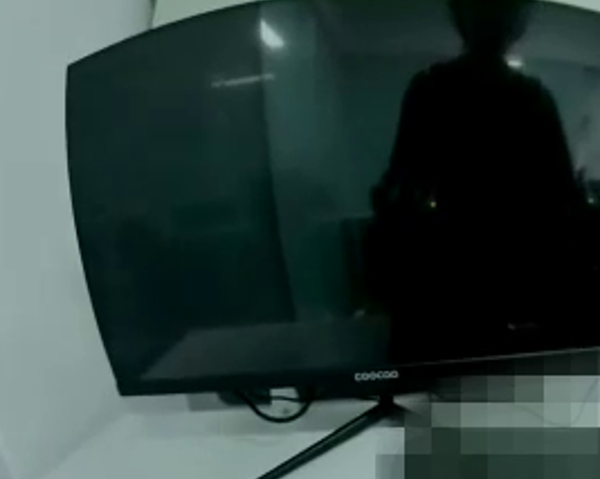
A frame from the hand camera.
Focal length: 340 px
distance camera the point at 392,118
In centimeters, please. -> 28.3 centimeters
the camera and the point at 212,279 more than 80 centimeters apart? -> nope
Range to the point at 300,73, in centimeters? -> 30.2 centimeters
Seen from the camera, which is farther off, the point at 133,439 or the point at 302,181? -> the point at 133,439
Quick one: depth of the point at 416,196, in centimeters? -> 28.1 centimeters
How far apart are the point at 300,73 and the point at 567,354 in real space, point to point, in centimeters? -> 37.1 centimeters
How far does the point at 567,354 lie from the point of view of this shot, in centimeters? -> 25.9 centimeters
